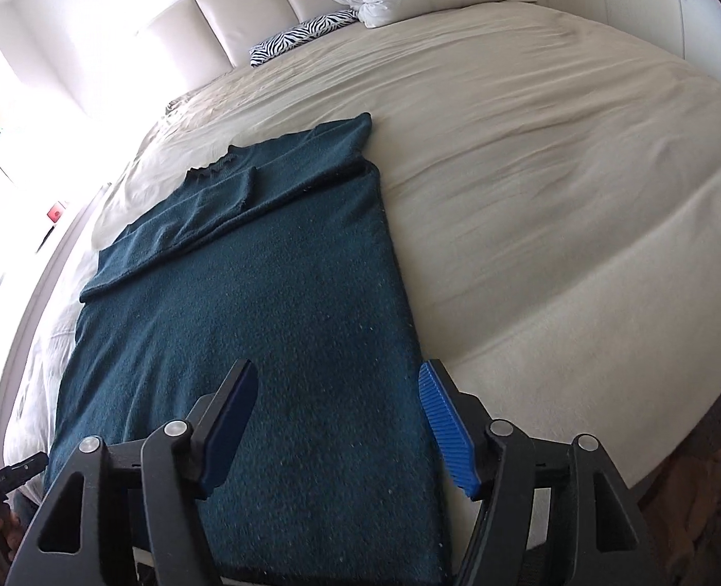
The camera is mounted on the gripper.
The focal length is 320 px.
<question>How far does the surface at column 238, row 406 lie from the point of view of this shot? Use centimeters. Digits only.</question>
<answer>8.9</answer>
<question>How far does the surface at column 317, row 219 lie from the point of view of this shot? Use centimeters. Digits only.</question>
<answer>28.9</answer>
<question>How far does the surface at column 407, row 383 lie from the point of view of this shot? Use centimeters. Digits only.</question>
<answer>17.5</answer>
